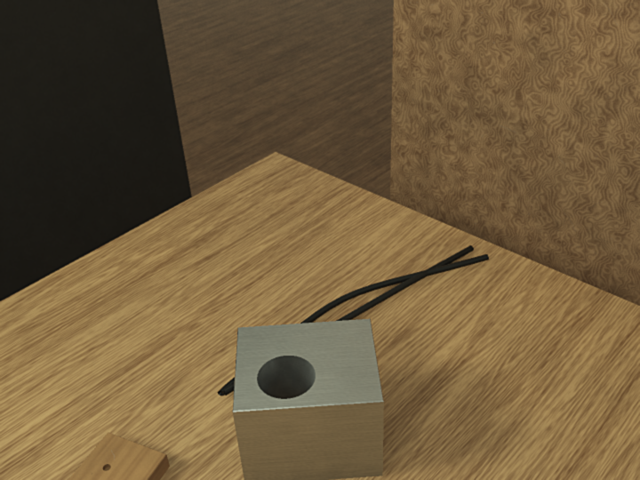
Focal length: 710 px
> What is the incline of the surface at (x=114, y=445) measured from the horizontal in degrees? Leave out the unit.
0
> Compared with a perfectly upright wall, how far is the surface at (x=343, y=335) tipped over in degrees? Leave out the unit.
90
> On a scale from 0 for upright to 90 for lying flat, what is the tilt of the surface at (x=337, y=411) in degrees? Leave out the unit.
0
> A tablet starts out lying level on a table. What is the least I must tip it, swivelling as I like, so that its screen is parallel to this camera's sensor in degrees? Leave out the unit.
54
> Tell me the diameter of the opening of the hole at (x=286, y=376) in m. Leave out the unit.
0.037
